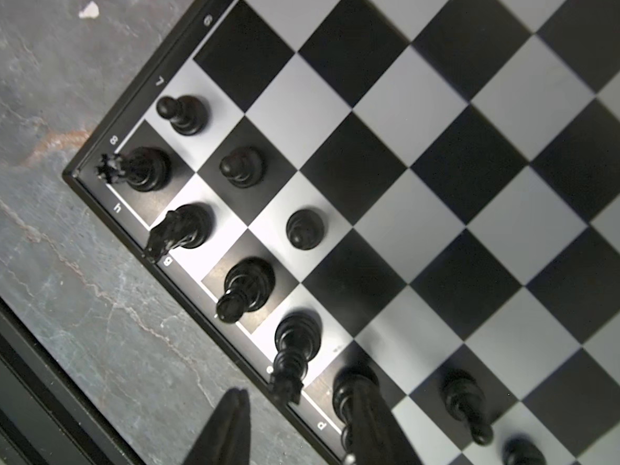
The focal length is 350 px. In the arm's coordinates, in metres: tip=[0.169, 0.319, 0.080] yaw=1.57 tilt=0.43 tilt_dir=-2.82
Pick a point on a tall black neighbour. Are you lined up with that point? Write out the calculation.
Tall black neighbour: pixel (295, 348)
Where the gripper would land: (311, 332)
Error right in the picture: about -0.005 m
Error up in the picture: about -0.002 m
Picture right, in the arm's axes = (cos(yaw), sin(yaw)) = (cos(1.57), sin(1.57)) = (0.001, 1.000)
Picture up, in the arm's axes = (-sin(yaw), cos(yaw)) = (-1.000, 0.001)
Move = error right * picture right + error up * picture up = -0.005 * (0.001, 1.000) + (-0.002) * (-1.000, 0.001) = (0.002, -0.005) m
New position = tip + move = (0.169, 0.319) + (0.002, -0.005) = (0.171, 0.314) m
Distance to move = sqrt(0.002^2 + (-0.005)^2) = 0.005 m
Lined up (within 0.02 m)? 0.005 < 0.02, so yes
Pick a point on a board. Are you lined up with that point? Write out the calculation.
Board: pixel (515, 163)
Where the gripper would land: (311, 332)
Error right in the picture: about 0.078 m
Error up in the picture: about 0.061 m
Picture right, in the arm's axes = (cos(yaw), sin(yaw)) = (cos(1.57), sin(1.57)) = (0.001, 1.000)
Picture up, in the arm's axes = (-sin(yaw), cos(yaw)) = (-1.000, 0.001)
Move = error right * picture right + error up * picture up = 0.078 * (0.001, 1.000) + 0.061 * (-1.000, 0.001) = (-0.061, 0.078) m
New position = tip + move = (0.169, 0.319) + (-0.061, 0.078) = (0.108, 0.397) m
Distance to move = sqrt((-0.061)^2 + 0.078^2) = 0.099 m
Lined up (within 0.02 m)? 0.099 >= 0.02, so no
